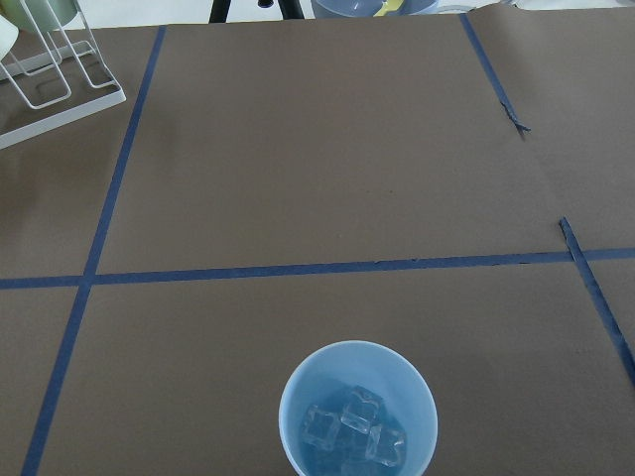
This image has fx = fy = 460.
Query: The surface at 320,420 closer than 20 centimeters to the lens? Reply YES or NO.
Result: NO.
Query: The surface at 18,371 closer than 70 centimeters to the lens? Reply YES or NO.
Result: YES.
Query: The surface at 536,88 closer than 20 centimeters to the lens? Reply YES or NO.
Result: NO.
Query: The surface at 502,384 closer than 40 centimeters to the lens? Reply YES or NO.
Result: YES.
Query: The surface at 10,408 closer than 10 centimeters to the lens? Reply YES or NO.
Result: NO.
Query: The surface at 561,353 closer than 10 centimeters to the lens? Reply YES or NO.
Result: NO.
